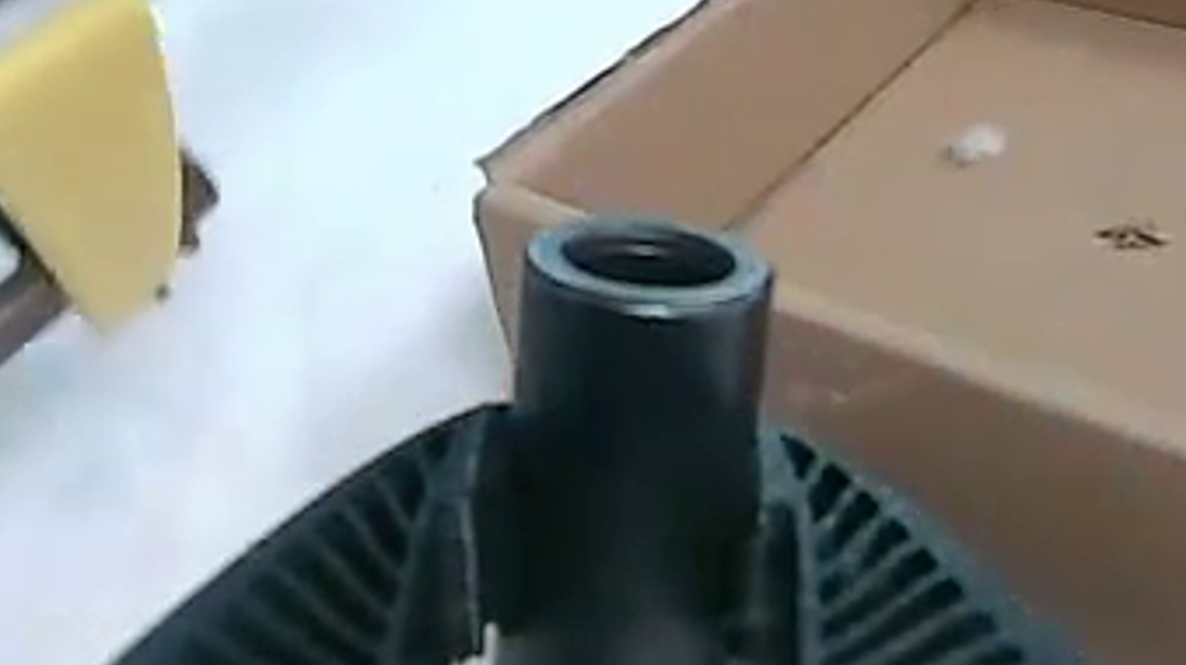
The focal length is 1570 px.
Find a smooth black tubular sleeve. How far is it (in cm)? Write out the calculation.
Position in the image: (634, 474)
Edge pixels: (506, 468), (757, 498)
Apparent size = √((757 − 506)² + (498 − 468)²) = 253 px
Actual size ≈ 1.9 cm
Depth = focal length × actual size / apparent size = 1570 × 1.9 / 253 = 11.8 cm
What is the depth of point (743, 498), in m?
0.121
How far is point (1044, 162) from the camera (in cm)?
27.5
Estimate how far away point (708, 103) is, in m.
0.253
